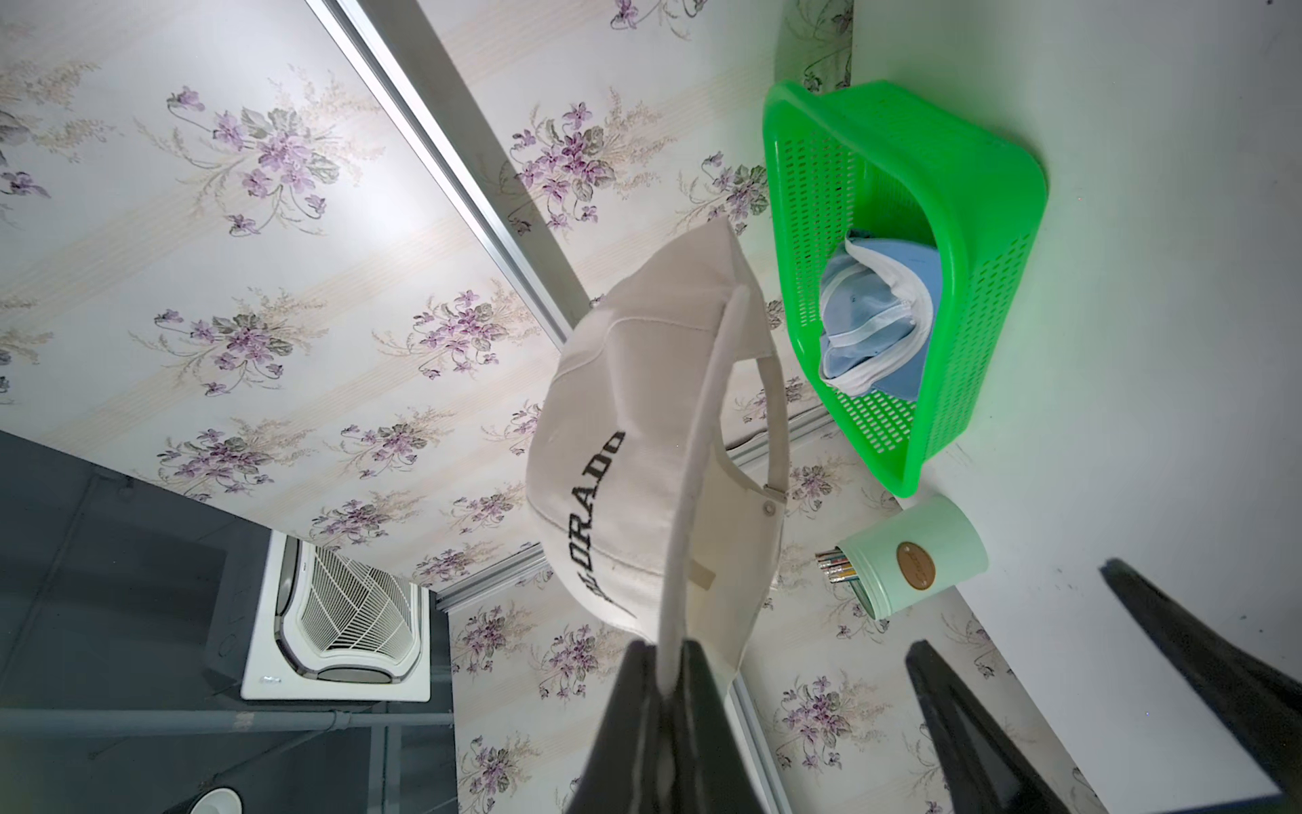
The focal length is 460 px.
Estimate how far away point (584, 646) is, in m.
0.888
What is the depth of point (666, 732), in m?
0.079
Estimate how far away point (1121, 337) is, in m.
0.292
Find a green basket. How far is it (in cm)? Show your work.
Location: (856, 173)
Opposite edges: (819, 396), (924, 101)
Size in the image = √((924 − 819)² + (396 − 101)²) = 313 px
Actual size ≈ 34.9 cm
Distance from the camera = focal length × actual size / size in the image = 460 × 34.9 / 313 = 51.3 cm
